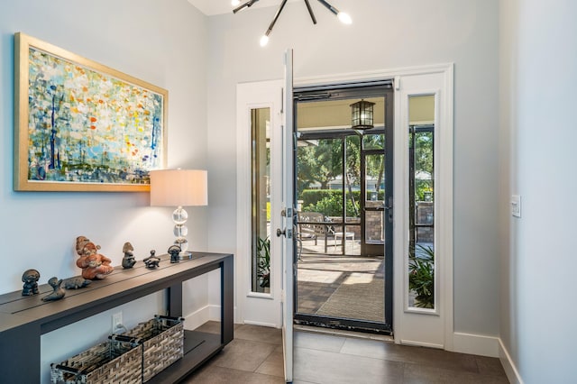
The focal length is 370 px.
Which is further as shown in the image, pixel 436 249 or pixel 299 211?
pixel 299 211

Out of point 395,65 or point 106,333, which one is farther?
point 395,65

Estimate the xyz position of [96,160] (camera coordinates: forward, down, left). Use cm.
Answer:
(223, -19, 117)

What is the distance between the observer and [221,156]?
344 cm

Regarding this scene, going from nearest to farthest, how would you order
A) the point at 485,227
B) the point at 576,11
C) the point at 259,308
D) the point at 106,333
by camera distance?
1. the point at 576,11
2. the point at 106,333
3. the point at 485,227
4. the point at 259,308

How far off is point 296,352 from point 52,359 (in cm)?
158

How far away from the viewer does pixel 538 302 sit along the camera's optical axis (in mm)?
1809

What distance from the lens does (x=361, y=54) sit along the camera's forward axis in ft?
9.89

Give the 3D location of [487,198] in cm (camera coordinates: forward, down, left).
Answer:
(271, 5, -147)

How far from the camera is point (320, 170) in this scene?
471cm

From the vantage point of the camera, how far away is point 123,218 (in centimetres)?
247

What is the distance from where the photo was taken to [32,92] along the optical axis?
187cm

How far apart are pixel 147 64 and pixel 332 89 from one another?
1.52 meters

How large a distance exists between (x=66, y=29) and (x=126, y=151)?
0.78m

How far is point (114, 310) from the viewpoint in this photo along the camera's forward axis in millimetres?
2369

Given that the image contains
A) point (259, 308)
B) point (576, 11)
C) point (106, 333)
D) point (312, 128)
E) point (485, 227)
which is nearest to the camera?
point (576, 11)

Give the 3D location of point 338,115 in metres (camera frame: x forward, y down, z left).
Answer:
(4.21, -0.87, -0.57)

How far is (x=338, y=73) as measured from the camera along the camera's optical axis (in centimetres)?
308

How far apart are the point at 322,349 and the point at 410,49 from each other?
2.44 m

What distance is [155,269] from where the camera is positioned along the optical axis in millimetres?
2326

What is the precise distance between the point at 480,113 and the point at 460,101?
0.55ft

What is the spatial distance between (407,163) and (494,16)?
122cm

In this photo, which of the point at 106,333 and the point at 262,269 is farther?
the point at 262,269
